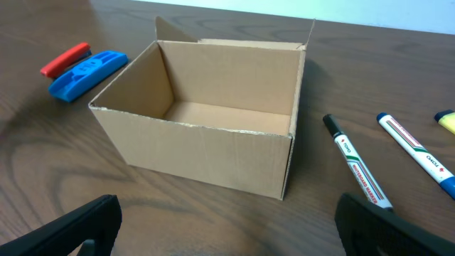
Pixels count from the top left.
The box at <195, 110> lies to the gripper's left.
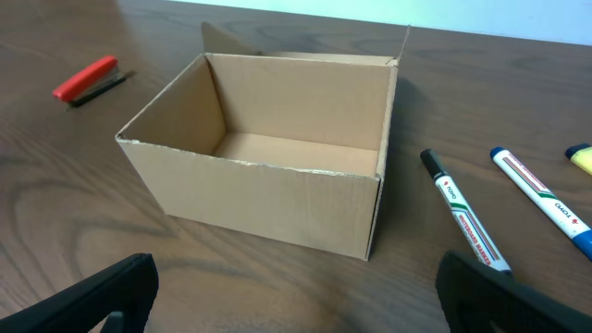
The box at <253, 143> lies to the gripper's left.
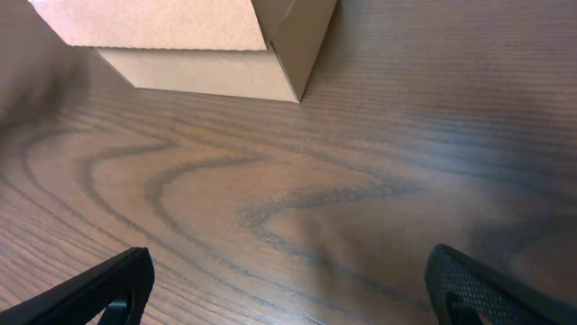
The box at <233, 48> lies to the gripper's left.
